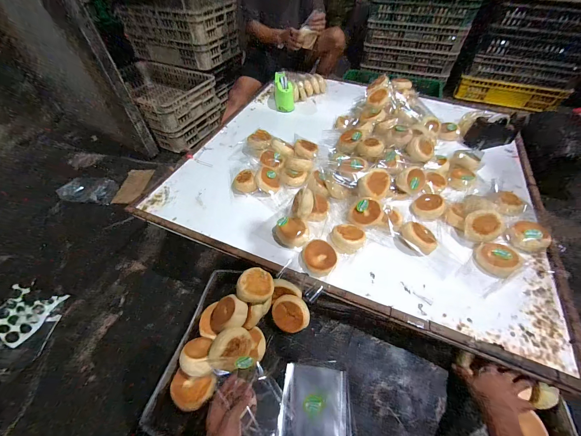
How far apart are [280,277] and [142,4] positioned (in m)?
1.727

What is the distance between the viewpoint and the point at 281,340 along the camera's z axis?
643 millimetres

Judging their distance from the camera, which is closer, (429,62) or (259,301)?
(259,301)

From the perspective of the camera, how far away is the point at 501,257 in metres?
0.670

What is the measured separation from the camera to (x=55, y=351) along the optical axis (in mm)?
812

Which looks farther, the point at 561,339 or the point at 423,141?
the point at 423,141

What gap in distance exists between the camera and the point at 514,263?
0.668 m

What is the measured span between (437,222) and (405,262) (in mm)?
193

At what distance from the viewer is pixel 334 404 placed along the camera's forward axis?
55.5 centimetres

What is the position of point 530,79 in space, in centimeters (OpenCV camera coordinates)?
(174.1, -100.1, 180.0)

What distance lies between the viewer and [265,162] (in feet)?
3.036

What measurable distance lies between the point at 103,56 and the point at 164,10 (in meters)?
0.604

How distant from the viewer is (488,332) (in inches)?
22.31

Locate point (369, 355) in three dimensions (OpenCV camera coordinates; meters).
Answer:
(0.195, 0.340, 0.614)

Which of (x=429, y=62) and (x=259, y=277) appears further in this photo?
(x=429, y=62)

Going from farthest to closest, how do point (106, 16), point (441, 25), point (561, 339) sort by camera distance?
point (441, 25), point (106, 16), point (561, 339)

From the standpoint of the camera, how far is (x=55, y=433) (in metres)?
0.675

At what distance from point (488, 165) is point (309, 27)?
1102 millimetres

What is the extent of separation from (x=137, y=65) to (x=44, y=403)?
1.779 meters

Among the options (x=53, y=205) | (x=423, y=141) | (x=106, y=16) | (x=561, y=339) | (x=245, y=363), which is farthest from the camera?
(x=106, y=16)

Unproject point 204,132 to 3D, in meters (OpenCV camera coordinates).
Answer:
(-0.533, -0.536, 1.548)

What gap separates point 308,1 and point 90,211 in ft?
5.936

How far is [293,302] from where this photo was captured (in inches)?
25.25
